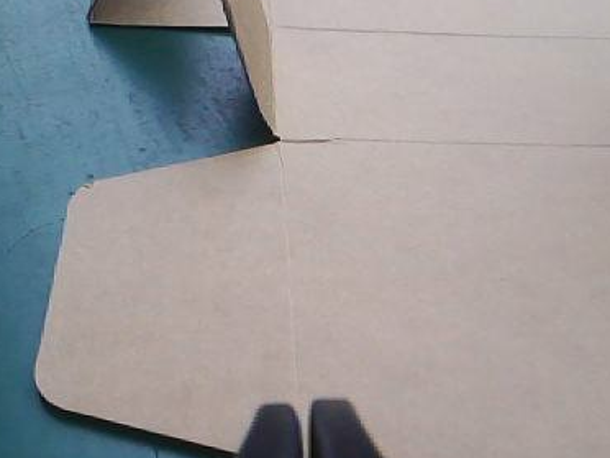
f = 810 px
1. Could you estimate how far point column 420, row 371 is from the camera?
~32 centimetres
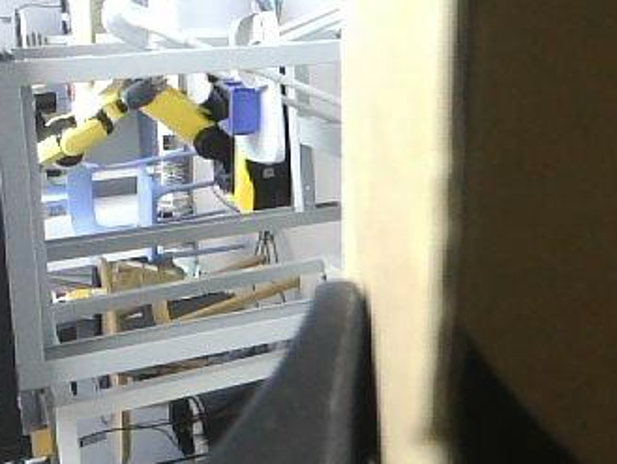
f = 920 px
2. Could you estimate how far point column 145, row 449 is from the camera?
~270 centimetres
